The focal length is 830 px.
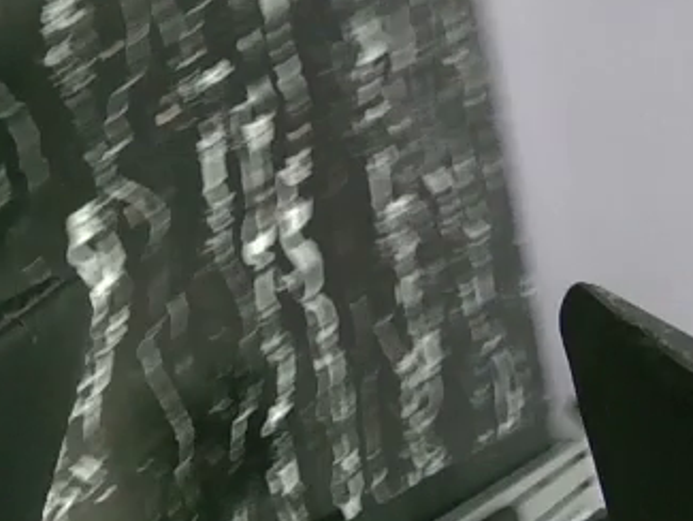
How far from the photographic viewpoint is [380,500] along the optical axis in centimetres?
58.3

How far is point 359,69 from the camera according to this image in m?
0.63

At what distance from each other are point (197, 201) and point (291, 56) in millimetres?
145

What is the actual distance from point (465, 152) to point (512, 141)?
0.387 feet

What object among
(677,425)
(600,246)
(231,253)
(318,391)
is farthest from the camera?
(600,246)

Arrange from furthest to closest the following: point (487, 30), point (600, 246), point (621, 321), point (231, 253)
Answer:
1. point (600, 246)
2. point (487, 30)
3. point (231, 253)
4. point (621, 321)

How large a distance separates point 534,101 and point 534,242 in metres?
0.17

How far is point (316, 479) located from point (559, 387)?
0.42m

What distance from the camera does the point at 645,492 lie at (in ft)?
0.38

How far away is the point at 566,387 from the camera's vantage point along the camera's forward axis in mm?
889

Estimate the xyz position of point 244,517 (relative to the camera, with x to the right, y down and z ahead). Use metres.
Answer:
(-0.056, 0.140, 0.469)

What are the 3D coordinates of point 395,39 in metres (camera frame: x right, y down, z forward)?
(0.041, -0.185, 0.681)

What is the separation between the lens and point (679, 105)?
854 millimetres

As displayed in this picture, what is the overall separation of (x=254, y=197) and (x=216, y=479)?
0.16 m

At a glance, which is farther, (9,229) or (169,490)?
(169,490)

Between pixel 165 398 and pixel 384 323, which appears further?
pixel 384 323

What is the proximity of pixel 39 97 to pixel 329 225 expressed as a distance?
0.765 ft

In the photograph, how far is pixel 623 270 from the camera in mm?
899

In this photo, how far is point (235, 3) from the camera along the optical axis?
513 millimetres

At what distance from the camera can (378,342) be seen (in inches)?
23.71

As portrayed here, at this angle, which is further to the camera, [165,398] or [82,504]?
[165,398]

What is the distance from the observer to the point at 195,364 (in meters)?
0.45

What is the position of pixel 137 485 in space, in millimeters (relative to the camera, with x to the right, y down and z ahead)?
(-101, 108, 411)
